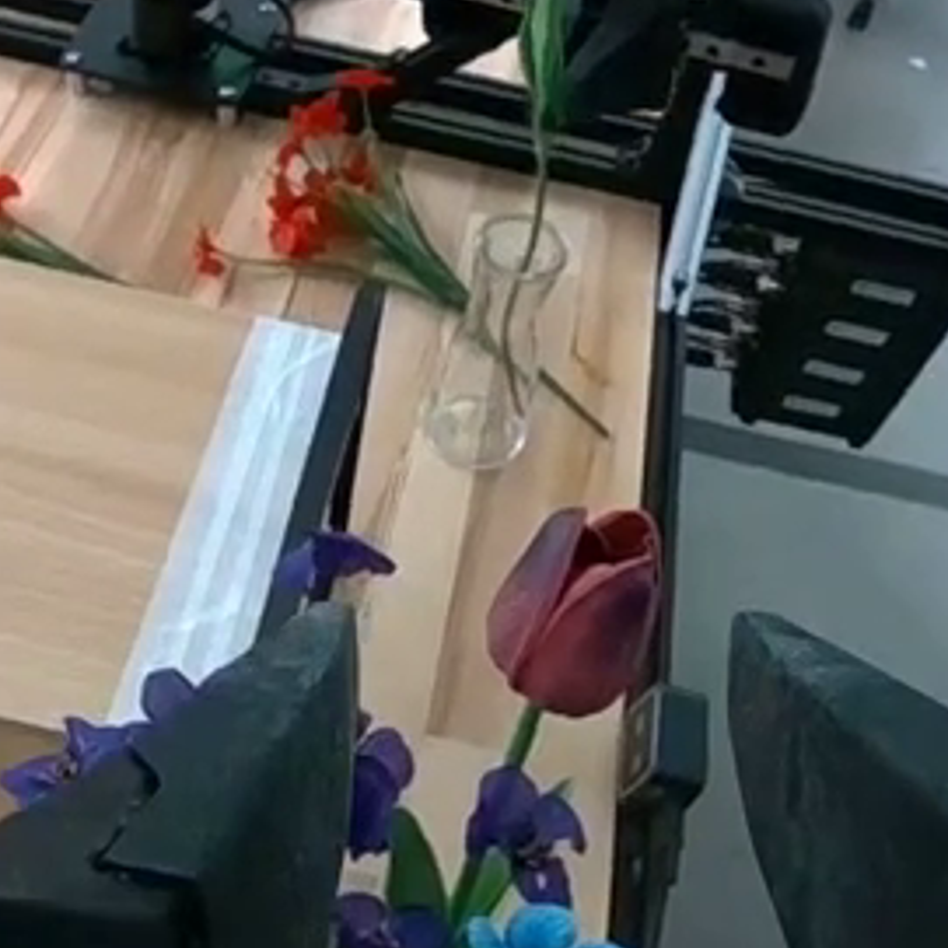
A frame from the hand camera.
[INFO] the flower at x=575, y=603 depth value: 236mm
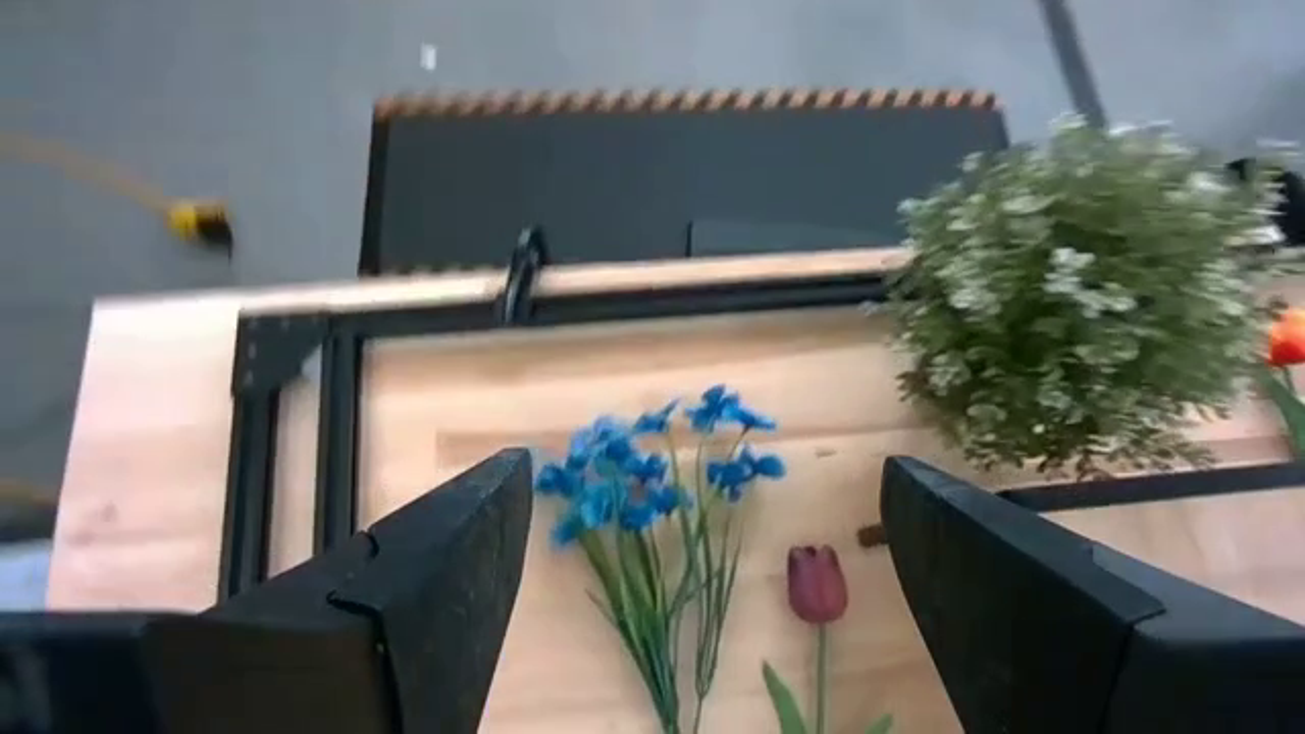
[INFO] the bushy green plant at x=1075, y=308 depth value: 282mm
